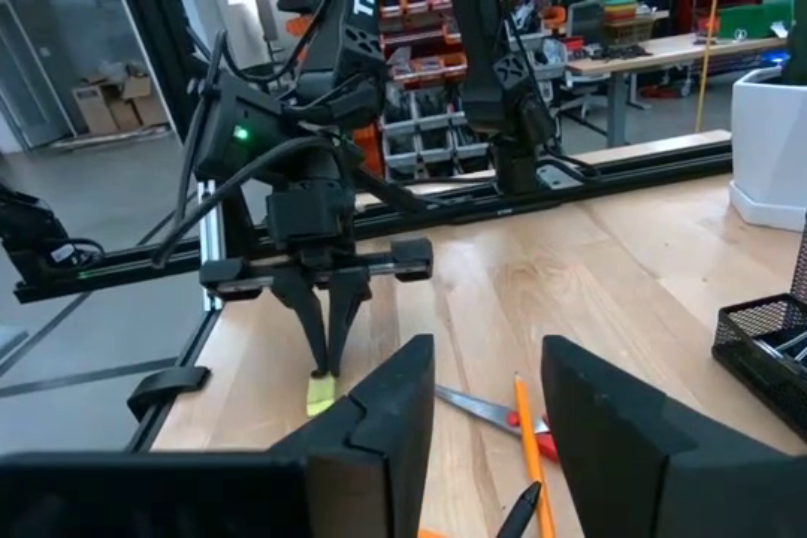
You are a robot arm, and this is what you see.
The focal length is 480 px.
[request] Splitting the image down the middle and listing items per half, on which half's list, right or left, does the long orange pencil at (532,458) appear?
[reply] right
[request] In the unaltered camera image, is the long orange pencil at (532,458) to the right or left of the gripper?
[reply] right
